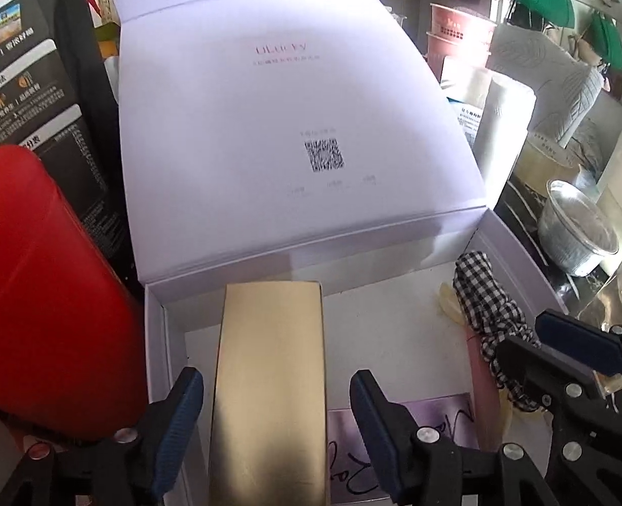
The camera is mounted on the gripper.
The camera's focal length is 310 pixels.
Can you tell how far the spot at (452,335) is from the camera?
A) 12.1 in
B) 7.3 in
B

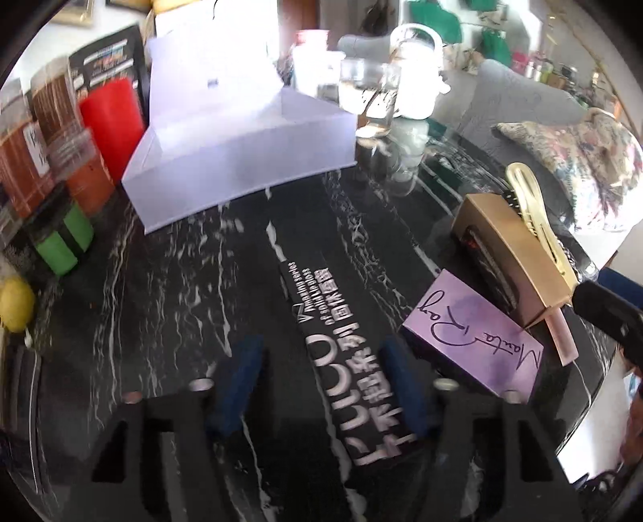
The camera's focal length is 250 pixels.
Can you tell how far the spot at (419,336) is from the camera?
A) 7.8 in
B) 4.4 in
B

